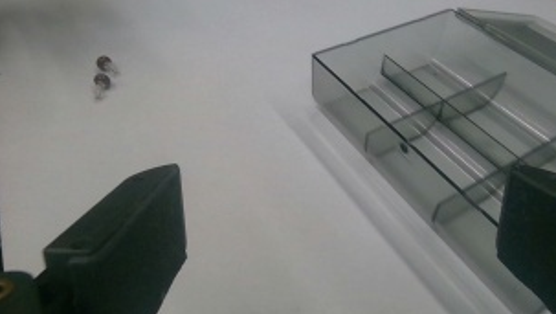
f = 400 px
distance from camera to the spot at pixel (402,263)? Close to 7.9 inches.
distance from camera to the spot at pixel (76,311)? Close to 2.4 inches.
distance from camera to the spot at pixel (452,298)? Close to 7.4 inches.
